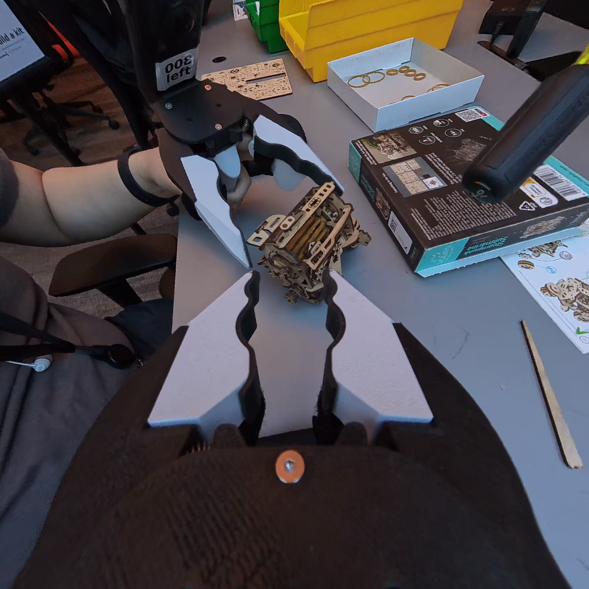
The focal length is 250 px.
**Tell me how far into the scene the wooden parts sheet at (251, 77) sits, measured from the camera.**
51 cm from the camera.

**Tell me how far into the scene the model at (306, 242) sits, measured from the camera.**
20 cm from the camera.

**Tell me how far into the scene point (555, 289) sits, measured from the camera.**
22 cm from the camera.

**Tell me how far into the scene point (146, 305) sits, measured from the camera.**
45 cm from the camera.

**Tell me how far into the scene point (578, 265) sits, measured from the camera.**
23 cm from the camera.

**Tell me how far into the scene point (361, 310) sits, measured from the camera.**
10 cm from the camera.

